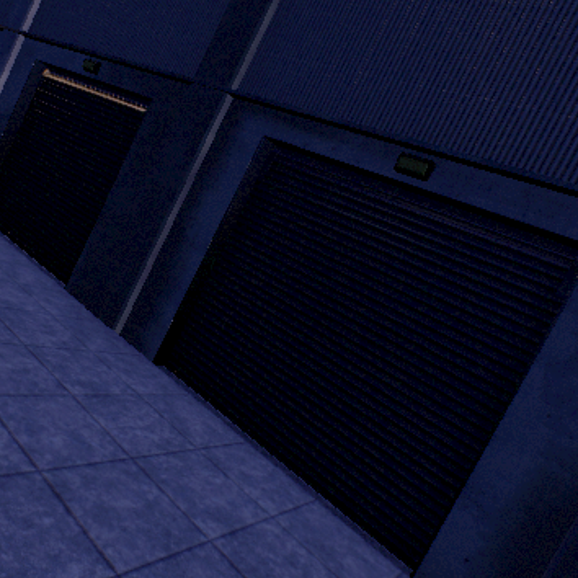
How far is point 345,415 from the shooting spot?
312 inches

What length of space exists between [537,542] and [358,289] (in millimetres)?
3591

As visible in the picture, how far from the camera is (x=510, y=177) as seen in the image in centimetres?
707

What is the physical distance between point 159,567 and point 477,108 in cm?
666

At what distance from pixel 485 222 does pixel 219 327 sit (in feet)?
14.5

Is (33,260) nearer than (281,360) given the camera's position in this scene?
No

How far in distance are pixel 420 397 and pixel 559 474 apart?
1.68 meters

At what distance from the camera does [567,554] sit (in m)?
6.16

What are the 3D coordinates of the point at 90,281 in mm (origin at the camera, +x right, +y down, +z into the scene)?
(-4108, -159, 10262)

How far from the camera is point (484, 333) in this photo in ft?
24.0

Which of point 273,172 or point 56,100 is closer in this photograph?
point 273,172

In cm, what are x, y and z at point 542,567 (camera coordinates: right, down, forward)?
(263, 294, 641)

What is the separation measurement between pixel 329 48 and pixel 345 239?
10.5ft

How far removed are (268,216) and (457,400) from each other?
401 cm

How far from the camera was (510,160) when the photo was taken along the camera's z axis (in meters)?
7.14

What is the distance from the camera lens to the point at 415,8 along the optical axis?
8015 mm

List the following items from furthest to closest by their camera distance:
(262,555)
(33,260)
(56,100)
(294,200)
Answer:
(56,100) → (33,260) → (294,200) → (262,555)

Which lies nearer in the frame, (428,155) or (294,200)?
(428,155)

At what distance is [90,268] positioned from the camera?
33.9 ft

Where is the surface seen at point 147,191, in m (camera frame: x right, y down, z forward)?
(-2.73, -1.88, 9.63)

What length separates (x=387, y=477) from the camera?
7554 millimetres

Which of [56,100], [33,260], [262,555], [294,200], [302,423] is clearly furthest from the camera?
[56,100]

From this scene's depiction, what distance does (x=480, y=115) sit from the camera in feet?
24.2
